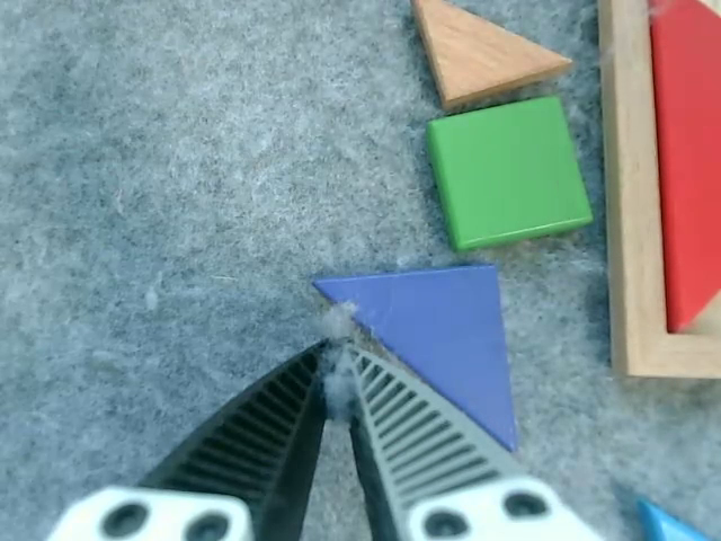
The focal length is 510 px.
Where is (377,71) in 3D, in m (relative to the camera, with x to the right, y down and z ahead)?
(0.005, -0.056, 0.145)

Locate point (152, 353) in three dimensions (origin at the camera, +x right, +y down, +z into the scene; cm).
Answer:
(-5.8, 2.3, 14.2)

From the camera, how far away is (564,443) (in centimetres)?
12.9

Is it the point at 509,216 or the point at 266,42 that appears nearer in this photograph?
the point at 509,216

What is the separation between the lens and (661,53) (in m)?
0.129

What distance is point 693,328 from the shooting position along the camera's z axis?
0.126 m

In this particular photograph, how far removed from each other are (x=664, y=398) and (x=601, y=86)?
84 millimetres

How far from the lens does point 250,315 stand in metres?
0.140

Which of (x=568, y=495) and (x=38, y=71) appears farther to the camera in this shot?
(x=38, y=71)

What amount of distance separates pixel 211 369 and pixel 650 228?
0.390ft

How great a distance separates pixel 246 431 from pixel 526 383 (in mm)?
75

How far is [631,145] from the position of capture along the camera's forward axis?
0.419ft

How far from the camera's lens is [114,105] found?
15.2cm

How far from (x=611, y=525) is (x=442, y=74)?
4.81 inches

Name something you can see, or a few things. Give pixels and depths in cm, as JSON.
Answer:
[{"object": "green square", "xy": [507, 168], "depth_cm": 13.0}, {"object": "tan triangle", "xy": [480, 55], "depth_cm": 13.4}, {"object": "dark blue triangle", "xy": [446, 334], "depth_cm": 12.6}]

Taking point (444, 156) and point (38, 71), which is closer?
point (444, 156)

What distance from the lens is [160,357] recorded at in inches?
5.57

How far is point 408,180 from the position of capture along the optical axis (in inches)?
5.54
